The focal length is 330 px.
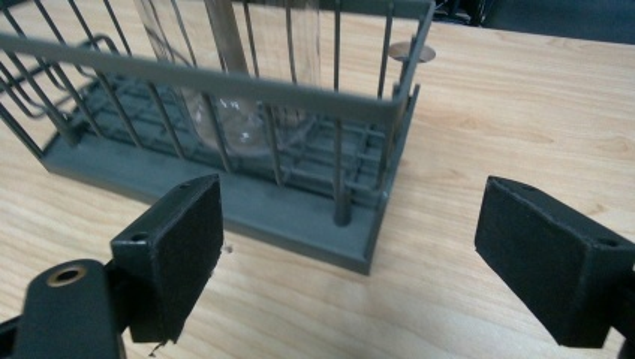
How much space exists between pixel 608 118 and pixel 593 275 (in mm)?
269

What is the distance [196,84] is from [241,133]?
0.123 ft

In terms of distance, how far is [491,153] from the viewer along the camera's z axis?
22.9 cm

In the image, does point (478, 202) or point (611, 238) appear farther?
point (478, 202)

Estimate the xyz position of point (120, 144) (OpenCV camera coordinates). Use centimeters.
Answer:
(-13.1, -2.3, 21.5)

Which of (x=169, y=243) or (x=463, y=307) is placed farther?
(x=463, y=307)

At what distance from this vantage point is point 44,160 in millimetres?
216

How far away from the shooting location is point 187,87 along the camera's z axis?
0.124 m

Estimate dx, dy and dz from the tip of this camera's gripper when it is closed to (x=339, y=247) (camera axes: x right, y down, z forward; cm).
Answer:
(0.2, 2.8, 5.3)

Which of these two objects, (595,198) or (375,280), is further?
(595,198)

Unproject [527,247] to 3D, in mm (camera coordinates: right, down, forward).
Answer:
(49, 16, 75)

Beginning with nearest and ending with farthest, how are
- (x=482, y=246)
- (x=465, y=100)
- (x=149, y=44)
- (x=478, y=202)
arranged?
(x=482, y=246) → (x=478, y=202) → (x=465, y=100) → (x=149, y=44)

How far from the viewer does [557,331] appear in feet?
0.220

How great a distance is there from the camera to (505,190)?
0.082 meters

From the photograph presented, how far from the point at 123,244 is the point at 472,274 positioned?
0.163m

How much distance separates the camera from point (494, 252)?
3.38 inches

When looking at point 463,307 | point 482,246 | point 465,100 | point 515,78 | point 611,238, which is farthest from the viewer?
point 515,78

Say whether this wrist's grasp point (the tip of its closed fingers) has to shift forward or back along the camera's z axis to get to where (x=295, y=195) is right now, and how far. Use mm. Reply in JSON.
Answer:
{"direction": "forward", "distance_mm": 68}

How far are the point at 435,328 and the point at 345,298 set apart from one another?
0.044 m

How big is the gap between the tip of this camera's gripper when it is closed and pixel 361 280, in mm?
73

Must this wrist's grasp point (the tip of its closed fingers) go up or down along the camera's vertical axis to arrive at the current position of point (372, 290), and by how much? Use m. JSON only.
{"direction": "down", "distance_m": 0.050}

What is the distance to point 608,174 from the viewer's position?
0.213 meters

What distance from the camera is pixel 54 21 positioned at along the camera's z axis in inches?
16.36

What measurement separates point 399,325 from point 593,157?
7.43 inches

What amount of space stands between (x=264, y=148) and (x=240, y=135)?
0.52 inches

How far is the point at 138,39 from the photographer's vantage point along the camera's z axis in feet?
1.223

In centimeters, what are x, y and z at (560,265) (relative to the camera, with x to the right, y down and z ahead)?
(5.0, 1.8, 6.6)
